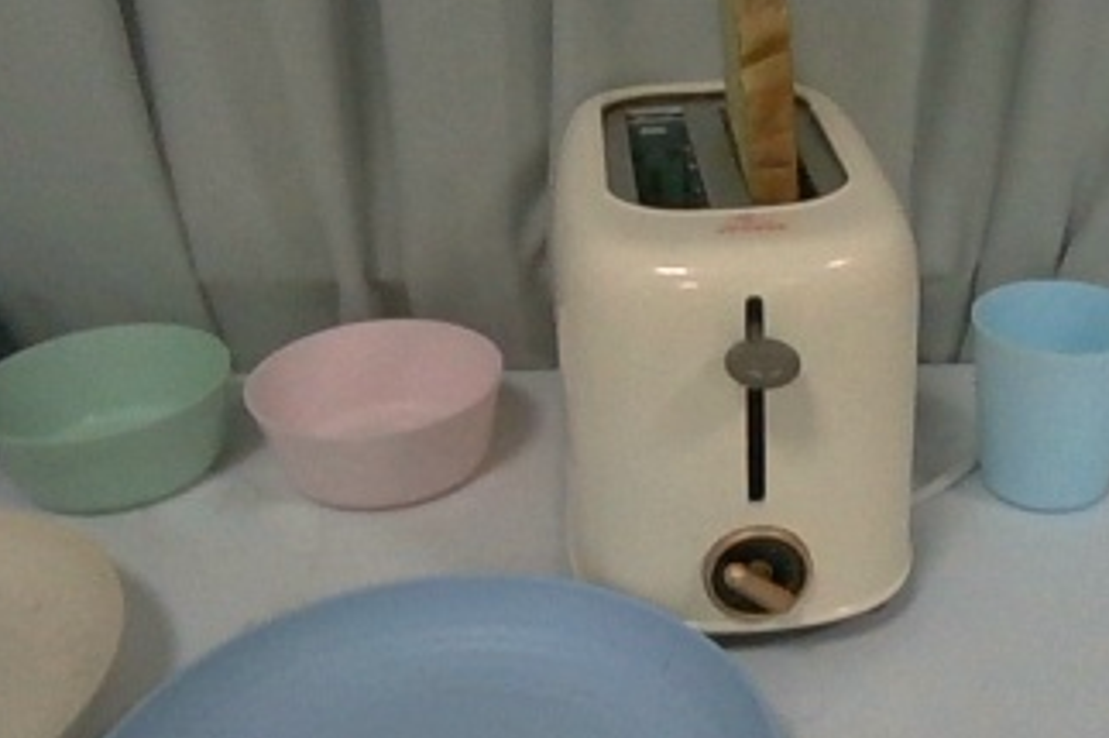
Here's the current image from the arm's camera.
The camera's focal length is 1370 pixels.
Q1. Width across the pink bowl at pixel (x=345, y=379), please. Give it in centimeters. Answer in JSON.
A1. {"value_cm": 11.2}

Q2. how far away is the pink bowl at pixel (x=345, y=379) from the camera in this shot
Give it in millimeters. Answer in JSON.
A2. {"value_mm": 677}

